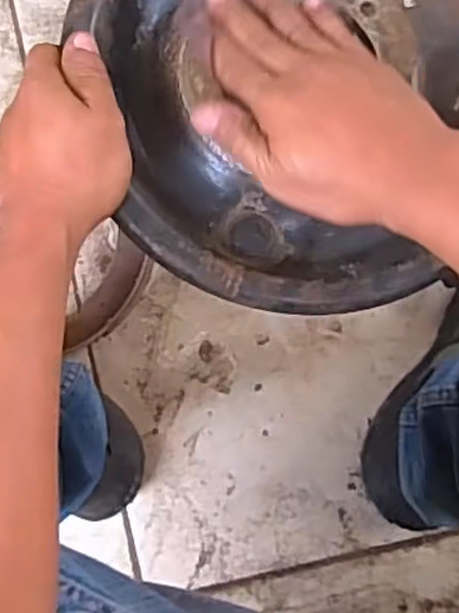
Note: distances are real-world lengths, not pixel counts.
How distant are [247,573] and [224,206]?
423 mm

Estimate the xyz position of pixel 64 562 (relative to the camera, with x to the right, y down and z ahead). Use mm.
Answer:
(-80, 117, 378)

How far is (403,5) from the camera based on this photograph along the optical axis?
0.431 meters

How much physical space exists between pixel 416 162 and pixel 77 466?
0.368 m

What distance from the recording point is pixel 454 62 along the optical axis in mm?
434

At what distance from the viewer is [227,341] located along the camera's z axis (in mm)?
730

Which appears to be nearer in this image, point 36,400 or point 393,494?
point 36,400

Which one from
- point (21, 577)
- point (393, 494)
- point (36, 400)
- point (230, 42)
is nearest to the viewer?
point (21, 577)

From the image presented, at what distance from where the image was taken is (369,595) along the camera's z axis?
0.738 meters

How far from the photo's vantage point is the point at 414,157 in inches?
13.48

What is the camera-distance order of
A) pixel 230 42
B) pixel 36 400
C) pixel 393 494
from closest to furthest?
pixel 36 400 < pixel 230 42 < pixel 393 494

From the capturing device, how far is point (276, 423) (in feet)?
2.408

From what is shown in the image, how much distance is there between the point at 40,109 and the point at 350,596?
54.7 centimetres

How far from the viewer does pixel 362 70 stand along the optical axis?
364 millimetres

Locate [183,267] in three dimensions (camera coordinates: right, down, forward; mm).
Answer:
(-25, -22, 399)

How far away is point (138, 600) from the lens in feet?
1.265

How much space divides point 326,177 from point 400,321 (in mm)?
390

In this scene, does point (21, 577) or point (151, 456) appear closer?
point (21, 577)

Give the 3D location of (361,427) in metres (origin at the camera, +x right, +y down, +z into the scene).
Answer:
(0.118, 0.103, 0.735)

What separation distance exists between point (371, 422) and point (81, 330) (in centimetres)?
28.1

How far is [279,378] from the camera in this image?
0.734m

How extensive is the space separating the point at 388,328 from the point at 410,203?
0.399m
